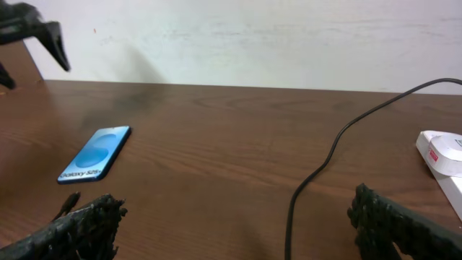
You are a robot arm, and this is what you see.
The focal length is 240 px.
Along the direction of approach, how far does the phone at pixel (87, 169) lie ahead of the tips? 24.6 cm.
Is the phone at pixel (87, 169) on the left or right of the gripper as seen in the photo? My answer: left.
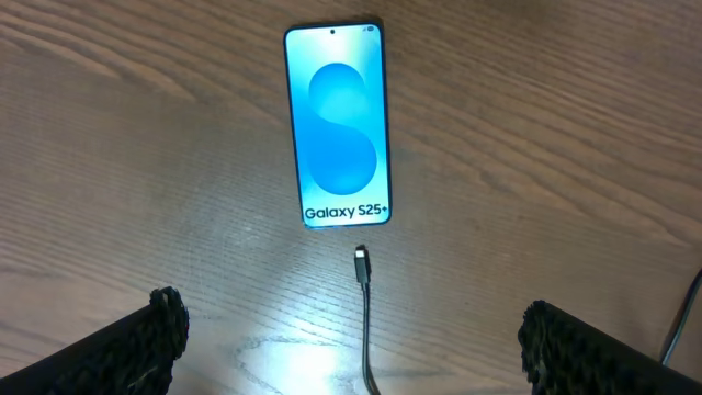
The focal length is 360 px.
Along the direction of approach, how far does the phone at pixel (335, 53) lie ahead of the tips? 21.5 cm.
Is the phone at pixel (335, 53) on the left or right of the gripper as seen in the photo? My answer: left.
